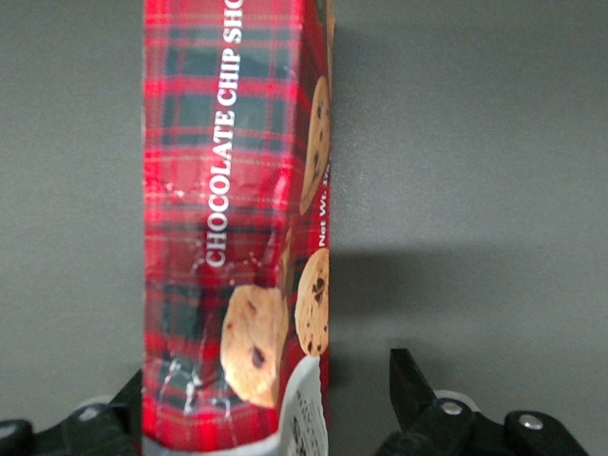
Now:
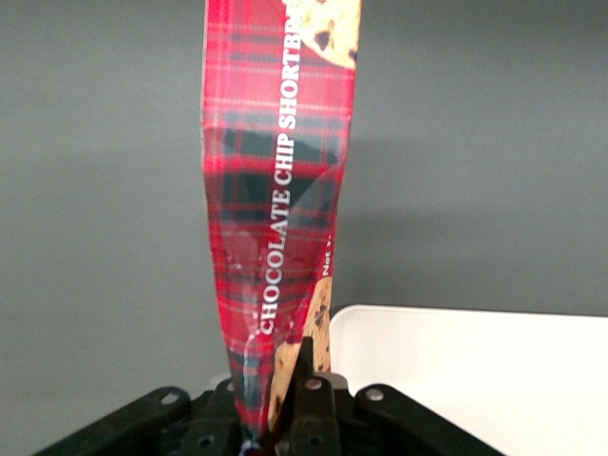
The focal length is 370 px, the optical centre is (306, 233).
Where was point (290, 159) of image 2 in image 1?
moved
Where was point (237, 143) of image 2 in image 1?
moved
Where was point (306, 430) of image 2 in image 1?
on the gripper
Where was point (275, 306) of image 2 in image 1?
moved
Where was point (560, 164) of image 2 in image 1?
out of view
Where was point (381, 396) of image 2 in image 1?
on the gripper
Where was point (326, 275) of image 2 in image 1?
moved
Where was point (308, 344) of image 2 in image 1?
on the gripper
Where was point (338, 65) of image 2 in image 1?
moved
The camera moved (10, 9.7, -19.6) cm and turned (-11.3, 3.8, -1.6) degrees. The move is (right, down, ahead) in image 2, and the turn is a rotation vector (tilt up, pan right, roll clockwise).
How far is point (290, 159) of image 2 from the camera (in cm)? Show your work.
Same point in image 1: it moved, so can't triangulate
Depth ~ 8.1 cm
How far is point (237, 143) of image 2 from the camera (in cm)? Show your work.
Same point in image 1: it moved, so can't triangulate
Depth ~ 8.0 cm
